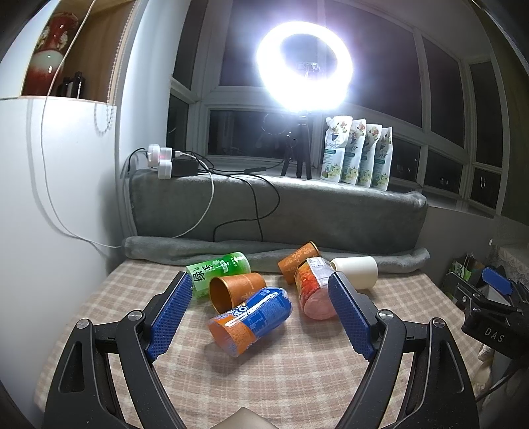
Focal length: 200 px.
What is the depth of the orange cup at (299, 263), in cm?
39.1
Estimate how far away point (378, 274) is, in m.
0.444
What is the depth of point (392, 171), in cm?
119.2
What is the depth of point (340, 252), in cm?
48.0
